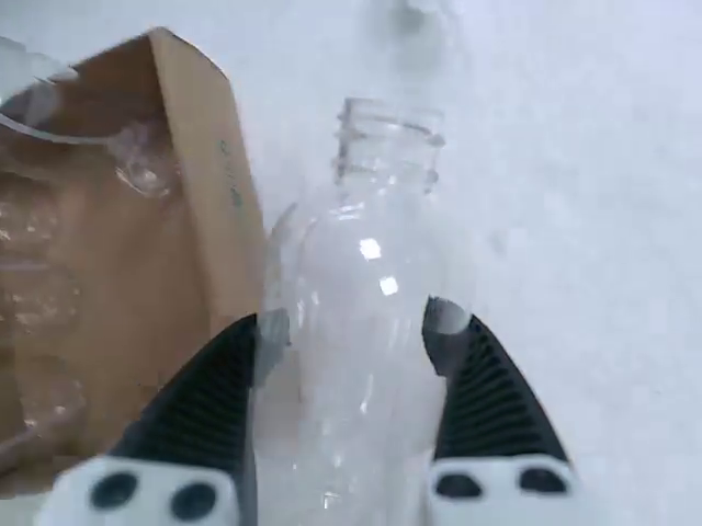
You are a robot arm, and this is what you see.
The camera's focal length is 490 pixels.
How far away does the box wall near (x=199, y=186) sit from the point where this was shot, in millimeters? 181 mm
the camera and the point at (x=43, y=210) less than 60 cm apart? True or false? true
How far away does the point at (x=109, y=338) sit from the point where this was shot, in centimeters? 24.3 cm
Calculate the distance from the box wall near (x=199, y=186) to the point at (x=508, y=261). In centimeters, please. 12.1 cm
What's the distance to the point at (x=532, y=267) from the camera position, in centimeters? 19.3 cm
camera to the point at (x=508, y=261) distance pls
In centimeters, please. 19.6 cm
